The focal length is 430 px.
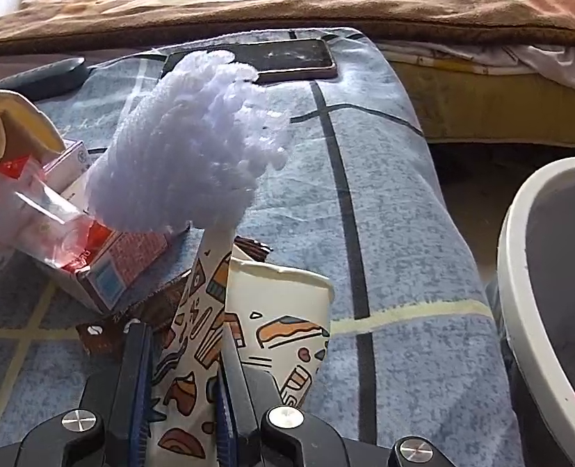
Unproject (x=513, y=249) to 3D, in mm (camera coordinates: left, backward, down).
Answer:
(-117, -197, 8)

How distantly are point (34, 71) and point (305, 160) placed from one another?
0.321 metres

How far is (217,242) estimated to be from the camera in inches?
4.36

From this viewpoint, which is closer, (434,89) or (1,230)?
(1,230)

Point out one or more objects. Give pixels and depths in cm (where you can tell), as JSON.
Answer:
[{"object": "purple foam net", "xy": [198, 146]}, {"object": "white bin", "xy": [531, 215], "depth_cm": 22.1}, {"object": "crushed patterned paper cup", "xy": [253, 347], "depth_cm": 12.7}]

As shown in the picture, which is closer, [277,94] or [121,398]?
[121,398]

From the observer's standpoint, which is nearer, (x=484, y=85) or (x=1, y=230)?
(x=1, y=230)

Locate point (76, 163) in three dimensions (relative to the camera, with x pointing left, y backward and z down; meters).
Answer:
(0.107, -0.199, -0.037)

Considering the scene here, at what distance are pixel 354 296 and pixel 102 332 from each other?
109mm

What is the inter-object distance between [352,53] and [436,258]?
0.833 feet

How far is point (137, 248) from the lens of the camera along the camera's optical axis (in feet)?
0.617

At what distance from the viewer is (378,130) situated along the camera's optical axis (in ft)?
0.864

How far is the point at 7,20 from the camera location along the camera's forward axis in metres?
0.806

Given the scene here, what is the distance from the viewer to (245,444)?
0.076m

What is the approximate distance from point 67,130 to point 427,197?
27.8cm

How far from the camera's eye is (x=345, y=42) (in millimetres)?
387

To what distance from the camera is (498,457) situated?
128 millimetres

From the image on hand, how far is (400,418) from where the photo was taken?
5.62 inches
